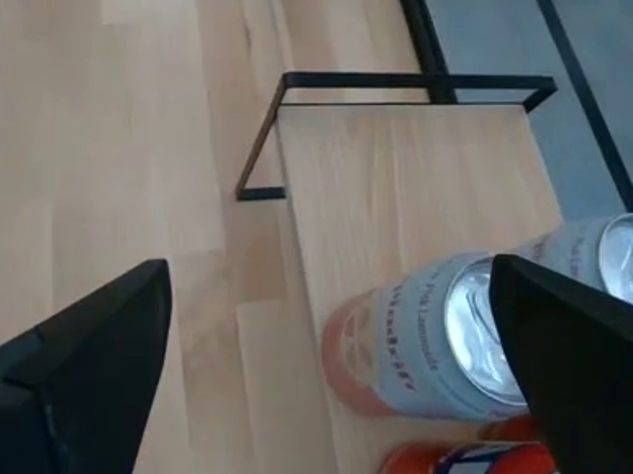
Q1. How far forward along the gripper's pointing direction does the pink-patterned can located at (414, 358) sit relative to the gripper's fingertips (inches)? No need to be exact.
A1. 3 in

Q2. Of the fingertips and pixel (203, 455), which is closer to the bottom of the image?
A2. Pixel (203, 455)

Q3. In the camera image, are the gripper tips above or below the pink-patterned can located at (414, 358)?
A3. Above

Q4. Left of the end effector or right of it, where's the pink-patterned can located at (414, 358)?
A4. Right

